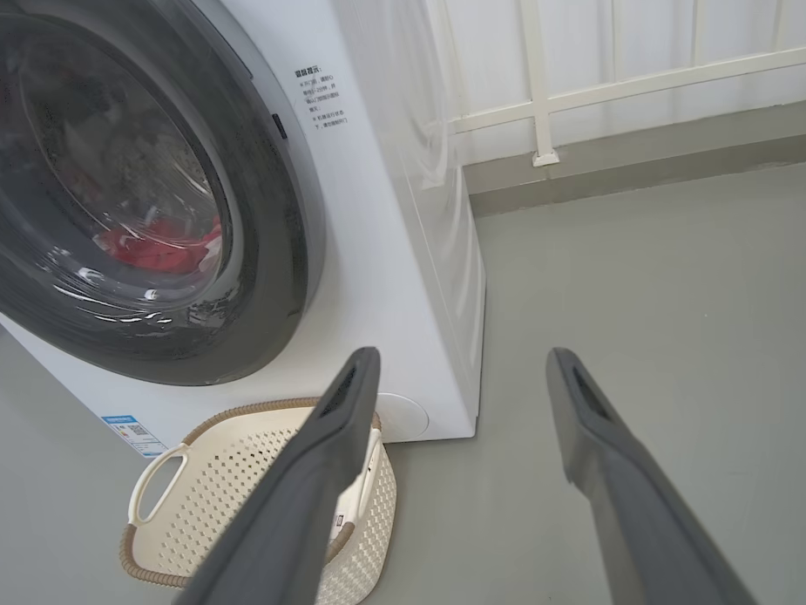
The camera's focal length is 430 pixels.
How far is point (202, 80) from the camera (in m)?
0.31
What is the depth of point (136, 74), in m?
0.34
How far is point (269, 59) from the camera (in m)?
0.34
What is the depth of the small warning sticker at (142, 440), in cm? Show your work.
True size ≈ 10.2 cm
Edges: (115, 415), (158, 455)
Size in the image = √((158 − 115)² + (455 − 415)²) = 59 px
Depth = focal length × true size ÷ size in the image = 430 × 10.2 ÷ 59 = 74.3 cm
